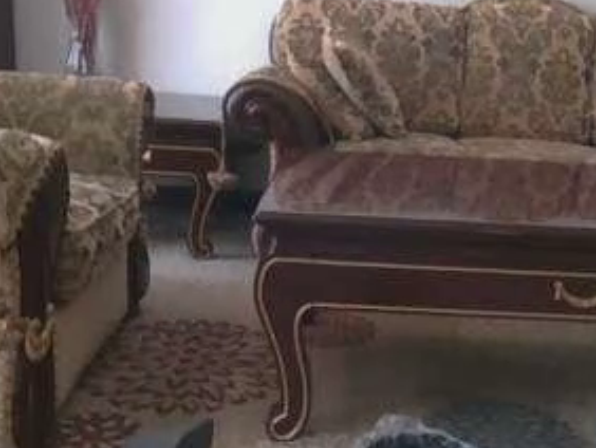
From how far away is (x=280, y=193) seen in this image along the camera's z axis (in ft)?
5.80

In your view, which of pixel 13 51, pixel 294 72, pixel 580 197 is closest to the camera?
pixel 580 197

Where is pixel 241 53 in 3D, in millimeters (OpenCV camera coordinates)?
(-232, -731, 3643)

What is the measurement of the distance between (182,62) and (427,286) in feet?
7.45

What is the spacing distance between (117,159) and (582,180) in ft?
4.01

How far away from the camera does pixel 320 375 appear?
2.12m

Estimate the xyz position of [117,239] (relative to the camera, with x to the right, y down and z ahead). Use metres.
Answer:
(-0.412, 0.038, 1.967)

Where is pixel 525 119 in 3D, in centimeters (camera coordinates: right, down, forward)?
(91.5, -41.9, 329.4)

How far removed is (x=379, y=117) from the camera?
9.545ft

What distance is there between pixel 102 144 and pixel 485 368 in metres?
1.17

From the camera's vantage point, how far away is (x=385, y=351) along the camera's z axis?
227.3cm

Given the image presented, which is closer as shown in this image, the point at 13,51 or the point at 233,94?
the point at 233,94

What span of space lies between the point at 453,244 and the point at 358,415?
19.56 inches

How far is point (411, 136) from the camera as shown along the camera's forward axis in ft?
10.18

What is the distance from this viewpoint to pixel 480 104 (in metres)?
3.31

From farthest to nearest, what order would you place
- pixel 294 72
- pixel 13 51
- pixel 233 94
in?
1. pixel 13 51
2. pixel 294 72
3. pixel 233 94

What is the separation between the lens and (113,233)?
192.5 centimetres

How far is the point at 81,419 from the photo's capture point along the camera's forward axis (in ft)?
6.07

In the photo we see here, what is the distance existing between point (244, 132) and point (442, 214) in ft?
4.13

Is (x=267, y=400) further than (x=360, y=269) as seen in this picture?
Yes

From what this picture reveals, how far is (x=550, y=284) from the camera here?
1.67 m

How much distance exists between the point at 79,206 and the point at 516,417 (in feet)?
3.64

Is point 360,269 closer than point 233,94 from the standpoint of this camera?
Yes
